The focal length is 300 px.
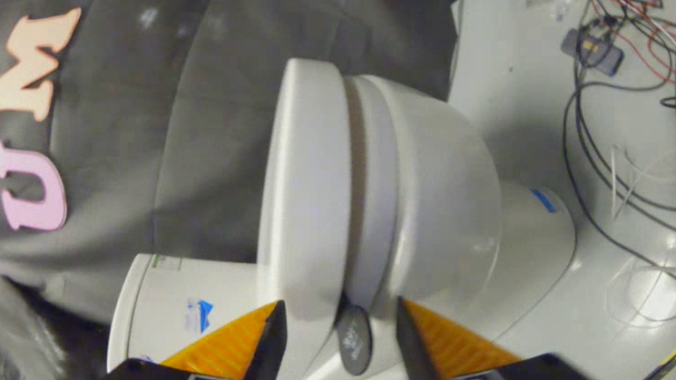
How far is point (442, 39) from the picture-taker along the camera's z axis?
680 millimetres

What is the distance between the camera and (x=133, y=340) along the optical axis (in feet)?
1.083

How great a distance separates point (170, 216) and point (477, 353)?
2.482ft

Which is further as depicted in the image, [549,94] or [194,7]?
[194,7]

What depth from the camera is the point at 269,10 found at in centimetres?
58.3

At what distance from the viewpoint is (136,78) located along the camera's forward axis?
1.801 feet

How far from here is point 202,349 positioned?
0.096 meters

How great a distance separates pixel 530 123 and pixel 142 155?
85.7cm

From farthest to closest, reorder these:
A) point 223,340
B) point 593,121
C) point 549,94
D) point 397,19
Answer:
point 397,19, point 549,94, point 593,121, point 223,340

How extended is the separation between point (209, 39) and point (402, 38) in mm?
481

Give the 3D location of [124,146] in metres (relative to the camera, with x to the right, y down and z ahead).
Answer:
(-0.528, -0.123, 0.592)

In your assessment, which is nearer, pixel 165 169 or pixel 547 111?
pixel 547 111

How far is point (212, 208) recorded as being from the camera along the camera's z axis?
697 millimetres

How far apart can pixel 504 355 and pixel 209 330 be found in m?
0.458

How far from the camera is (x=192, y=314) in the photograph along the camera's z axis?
1.377 ft

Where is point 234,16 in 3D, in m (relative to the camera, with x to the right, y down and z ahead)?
(-0.252, -0.477, 0.569)

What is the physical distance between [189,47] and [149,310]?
0.647 metres

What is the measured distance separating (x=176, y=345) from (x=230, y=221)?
0.409 m

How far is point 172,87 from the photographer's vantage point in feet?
1.927

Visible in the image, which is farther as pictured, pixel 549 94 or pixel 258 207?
pixel 258 207

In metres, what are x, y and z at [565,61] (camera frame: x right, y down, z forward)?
(0.408, -0.268, 0.368)

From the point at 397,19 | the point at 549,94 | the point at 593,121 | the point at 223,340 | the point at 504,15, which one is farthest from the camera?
the point at 397,19

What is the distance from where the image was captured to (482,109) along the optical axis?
1.964 ft
